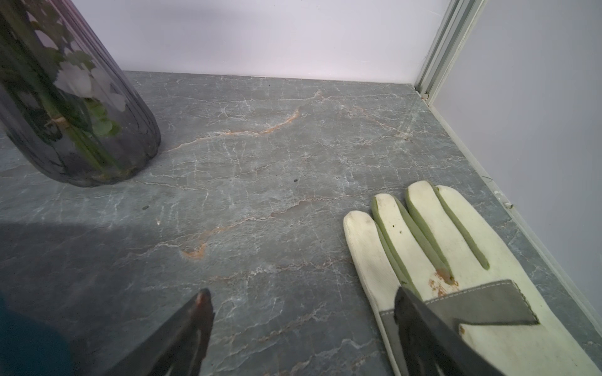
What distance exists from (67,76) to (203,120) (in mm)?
141

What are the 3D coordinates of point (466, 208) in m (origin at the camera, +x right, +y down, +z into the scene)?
(0.162, 0.024, 0.208)

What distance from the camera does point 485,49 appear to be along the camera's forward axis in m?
0.332

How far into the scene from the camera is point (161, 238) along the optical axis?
0.594ft

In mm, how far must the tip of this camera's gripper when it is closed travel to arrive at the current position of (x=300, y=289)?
73

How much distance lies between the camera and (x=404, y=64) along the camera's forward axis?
0.406 m

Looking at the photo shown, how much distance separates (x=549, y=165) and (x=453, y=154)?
9.8cm

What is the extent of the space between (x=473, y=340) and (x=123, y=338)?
0.758ft

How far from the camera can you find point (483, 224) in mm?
199

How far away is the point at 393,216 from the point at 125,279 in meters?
0.225

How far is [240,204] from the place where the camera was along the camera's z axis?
0.684ft

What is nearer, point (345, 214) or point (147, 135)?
point (345, 214)

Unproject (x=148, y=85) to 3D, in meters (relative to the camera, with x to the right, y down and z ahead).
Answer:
(-0.249, -0.146, 0.339)

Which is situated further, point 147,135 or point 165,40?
point 165,40

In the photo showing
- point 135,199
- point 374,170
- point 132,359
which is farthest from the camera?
point 374,170

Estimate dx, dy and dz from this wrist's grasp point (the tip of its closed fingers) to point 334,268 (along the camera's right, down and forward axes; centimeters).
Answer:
(2.6, 1.5, 8.0)

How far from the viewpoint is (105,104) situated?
176 mm

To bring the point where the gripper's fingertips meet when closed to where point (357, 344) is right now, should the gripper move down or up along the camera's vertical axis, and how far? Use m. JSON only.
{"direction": "down", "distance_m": 0.052}

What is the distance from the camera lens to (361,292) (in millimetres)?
164

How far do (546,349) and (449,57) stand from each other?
16.54 inches

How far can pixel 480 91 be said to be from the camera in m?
0.342

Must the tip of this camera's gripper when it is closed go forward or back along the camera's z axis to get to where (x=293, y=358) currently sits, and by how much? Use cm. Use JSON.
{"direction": "forward", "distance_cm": 4.1}

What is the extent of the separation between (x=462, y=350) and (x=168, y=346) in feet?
0.306

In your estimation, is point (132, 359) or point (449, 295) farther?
point (449, 295)

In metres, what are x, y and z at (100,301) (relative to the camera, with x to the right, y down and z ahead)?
(-0.143, 0.079, 0.149)

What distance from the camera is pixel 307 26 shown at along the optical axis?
1.173 feet

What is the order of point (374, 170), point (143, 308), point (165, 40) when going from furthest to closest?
point (165, 40), point (374, 170), point (143, 308)
